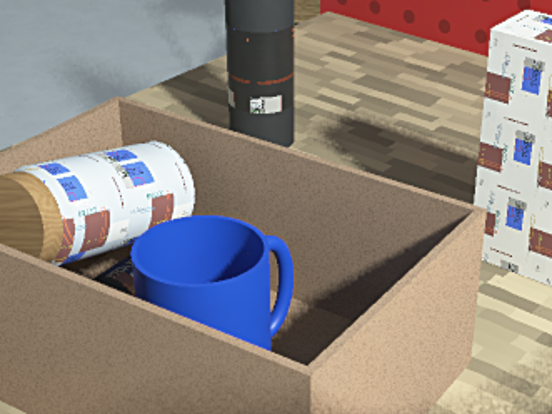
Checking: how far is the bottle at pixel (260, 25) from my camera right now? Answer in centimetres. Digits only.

94.9

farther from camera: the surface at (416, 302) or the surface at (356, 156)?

surface at (356, 156)

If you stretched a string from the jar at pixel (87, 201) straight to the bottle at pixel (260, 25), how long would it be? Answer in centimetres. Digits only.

31.6

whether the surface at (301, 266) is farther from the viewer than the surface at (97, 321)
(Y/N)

Y

